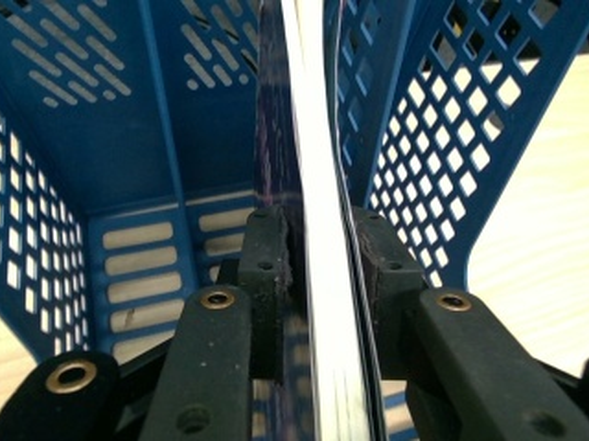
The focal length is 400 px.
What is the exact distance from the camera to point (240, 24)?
22.1cm

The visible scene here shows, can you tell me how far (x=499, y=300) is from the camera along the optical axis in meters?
0.36

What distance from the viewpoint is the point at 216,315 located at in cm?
6.8

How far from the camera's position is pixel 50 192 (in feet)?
0.84

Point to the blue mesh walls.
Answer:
[431, 138]

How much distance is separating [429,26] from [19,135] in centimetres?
24.9

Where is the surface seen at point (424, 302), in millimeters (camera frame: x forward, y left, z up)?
(73, -23, -15)

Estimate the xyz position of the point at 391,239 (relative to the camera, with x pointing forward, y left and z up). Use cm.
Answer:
(9.2, -2.2, -0.4)

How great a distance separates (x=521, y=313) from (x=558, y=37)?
0.867ft

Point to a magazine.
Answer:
(313, 228)

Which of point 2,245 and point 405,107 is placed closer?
point 2,245

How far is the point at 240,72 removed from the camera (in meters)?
0.25

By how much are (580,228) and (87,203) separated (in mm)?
473

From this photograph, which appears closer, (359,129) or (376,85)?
(376,85)

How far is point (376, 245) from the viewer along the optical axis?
0.293 ft

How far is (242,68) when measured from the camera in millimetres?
248

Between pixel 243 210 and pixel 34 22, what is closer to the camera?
pixel 34 22

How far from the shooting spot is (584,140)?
0.48m

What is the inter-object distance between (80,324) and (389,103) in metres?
0.24
